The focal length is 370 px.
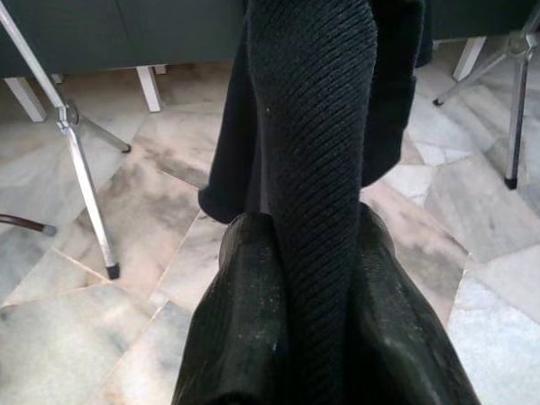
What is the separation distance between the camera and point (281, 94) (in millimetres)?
65

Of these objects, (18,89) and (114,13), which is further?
(18,89)

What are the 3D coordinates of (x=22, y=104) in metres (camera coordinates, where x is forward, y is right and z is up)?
(1.174, -0.799, 0.318)

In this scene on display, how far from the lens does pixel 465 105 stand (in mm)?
1230

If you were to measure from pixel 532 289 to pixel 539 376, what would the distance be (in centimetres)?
19.5

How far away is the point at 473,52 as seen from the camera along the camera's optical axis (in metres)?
1.247

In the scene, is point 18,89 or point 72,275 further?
point 18,89

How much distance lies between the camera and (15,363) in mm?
734

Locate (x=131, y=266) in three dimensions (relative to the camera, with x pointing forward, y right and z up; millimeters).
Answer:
(862, -330, -152)

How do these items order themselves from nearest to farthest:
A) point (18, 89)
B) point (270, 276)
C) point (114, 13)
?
point (270, 276)
point (114, 13)
point (18, 89)

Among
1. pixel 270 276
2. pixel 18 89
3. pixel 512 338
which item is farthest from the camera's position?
pixel 18 89

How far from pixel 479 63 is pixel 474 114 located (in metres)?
0.335

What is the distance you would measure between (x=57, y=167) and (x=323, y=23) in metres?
1.212

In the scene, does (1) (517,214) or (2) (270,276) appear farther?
(1) (517,214)

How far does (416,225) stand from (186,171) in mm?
652

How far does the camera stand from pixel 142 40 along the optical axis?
970mm

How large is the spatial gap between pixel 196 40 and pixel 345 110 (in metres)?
1.043

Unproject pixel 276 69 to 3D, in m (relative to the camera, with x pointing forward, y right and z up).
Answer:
(0.065, 0.001, 0.024)

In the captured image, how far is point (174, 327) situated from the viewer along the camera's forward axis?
0.766 m

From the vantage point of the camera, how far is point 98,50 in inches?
38.47

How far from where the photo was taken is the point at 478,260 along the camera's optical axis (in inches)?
33.61

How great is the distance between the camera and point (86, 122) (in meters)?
0.844

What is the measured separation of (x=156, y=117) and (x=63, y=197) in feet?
1.305
